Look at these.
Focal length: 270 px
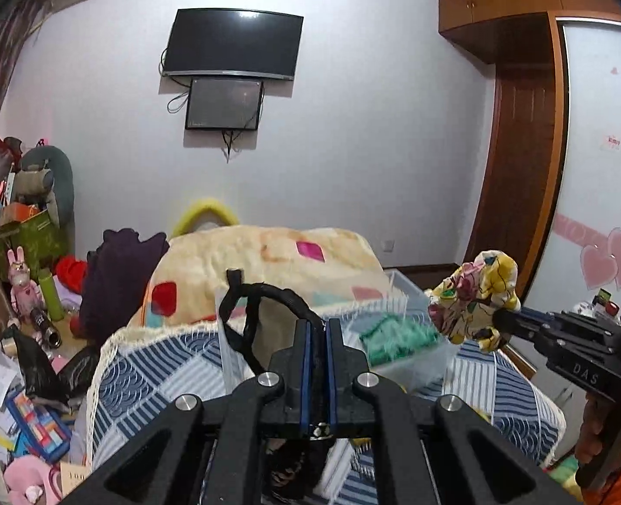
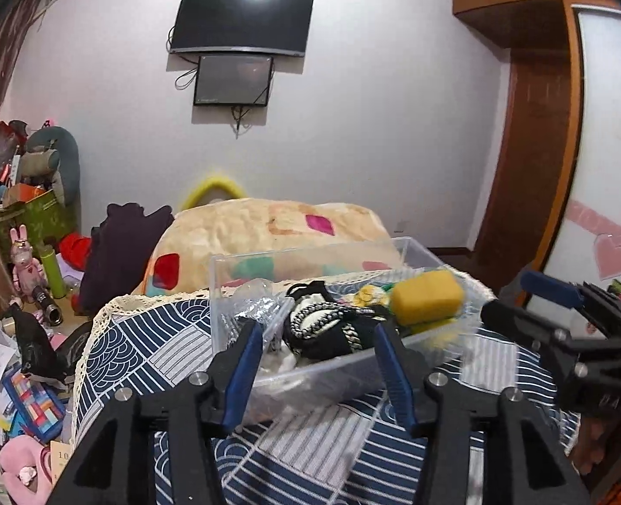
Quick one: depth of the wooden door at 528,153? ~1.456 m
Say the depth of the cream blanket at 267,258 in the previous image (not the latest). ~0.747 m
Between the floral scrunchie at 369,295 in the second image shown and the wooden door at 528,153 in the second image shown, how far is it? ~2.166 m
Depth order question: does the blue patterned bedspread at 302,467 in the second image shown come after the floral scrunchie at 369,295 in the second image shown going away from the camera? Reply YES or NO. NO
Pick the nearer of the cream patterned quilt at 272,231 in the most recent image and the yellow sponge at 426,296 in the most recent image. The yellow sponge
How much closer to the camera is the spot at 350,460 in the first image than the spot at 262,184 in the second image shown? 1.320 m
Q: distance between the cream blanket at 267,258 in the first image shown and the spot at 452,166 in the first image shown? ~1.852 m
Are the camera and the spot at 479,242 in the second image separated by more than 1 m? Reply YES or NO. YES
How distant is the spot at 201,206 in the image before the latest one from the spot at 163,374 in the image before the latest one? ~1.312 m
